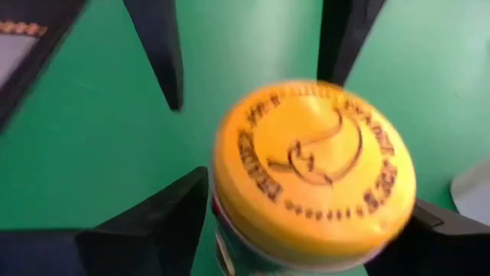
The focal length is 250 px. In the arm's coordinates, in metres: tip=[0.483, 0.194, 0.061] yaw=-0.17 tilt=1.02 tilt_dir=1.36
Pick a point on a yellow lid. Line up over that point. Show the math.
Yellow lid: pixel (315, 175)
Spot straight below the gripper: (268, 180)
Offset right in the picture ≈ 0.003 m
Offset up in the picture ≈ -0.023 m
Picture right, in the arm's axes = (cos(yaw), sin(yaw)) = (cos(-0.17), sin(-0.17)) = (0.986, -0.169)
Picture up, in the arm's axes = (-sin(yaw), cos(yaw)) = (0.169, 0.986)
Move = offset right · picture right + offset up · picture up = 0.003 · (0.986, -0.169) + (-0.023) · (0.169, 0.986) = (-0.001, -0.023) m
Target = tip + move = (0.483, 0.194) + (-0.001, -0.023) = (0.482, 0.171) m
Distance to move = √((-0.001)² + (-0.023)²) = 0.023 m
Lined up to begin with (within 0.02 m)? 0.023 ≥ 0.02, so no
